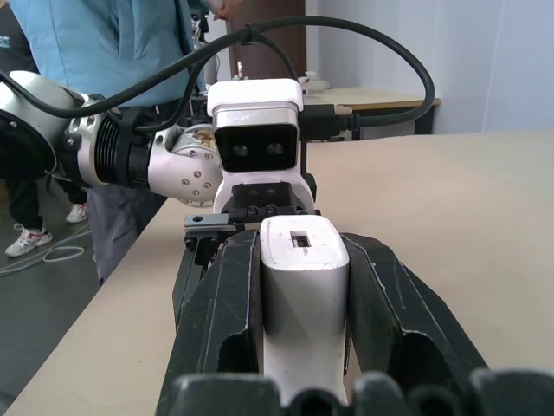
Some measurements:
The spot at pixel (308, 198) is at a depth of 194 millimetres.
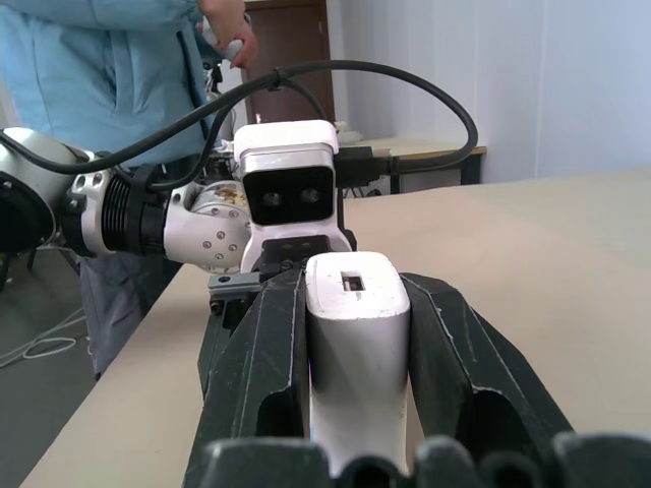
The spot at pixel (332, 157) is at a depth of 171 millimetres.
